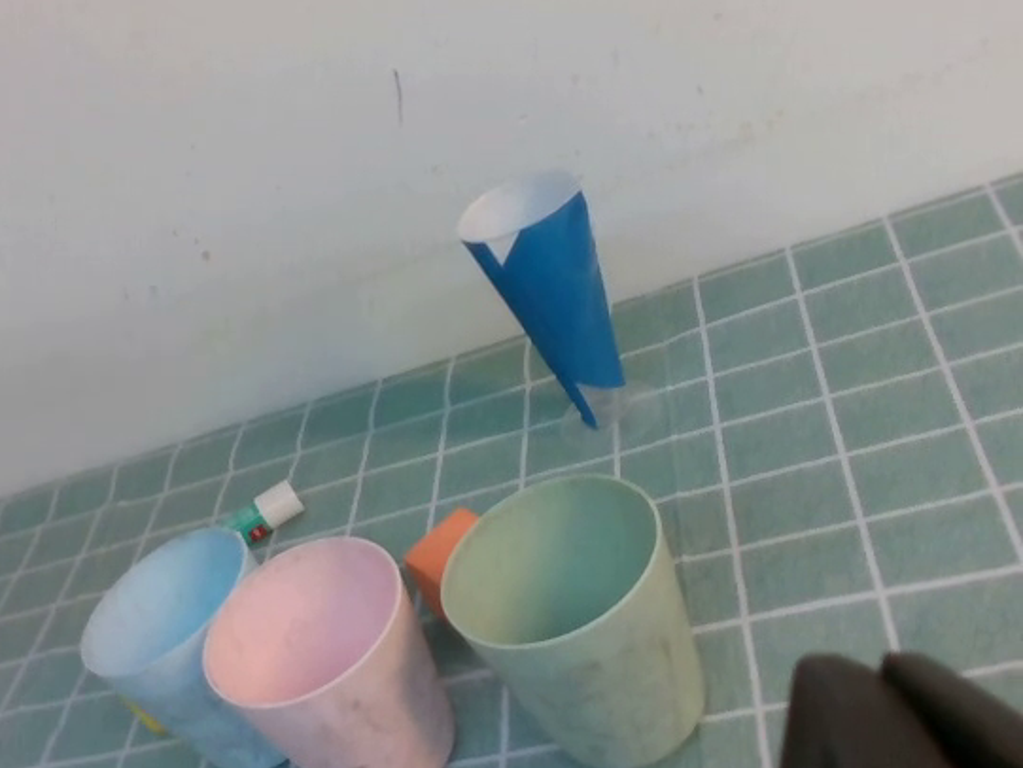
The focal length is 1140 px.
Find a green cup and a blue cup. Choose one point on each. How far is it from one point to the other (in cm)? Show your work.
Green cup: pixel (562, 591), depth ≈ 41.6 cm
Blue cup: pixel (142, 638), depth ≈ 47.2 cm
Offset in the image plane ≈ 16.8 cm
Depth offset = 47.2 − 41.6 = 5.6 cm
Distance = √(offset in the image plane² + depth offset²) = √(16.8² + 5.6²) = 17.7 cm
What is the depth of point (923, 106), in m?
0.534
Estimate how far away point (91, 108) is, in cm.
58.4
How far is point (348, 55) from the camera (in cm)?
54.9
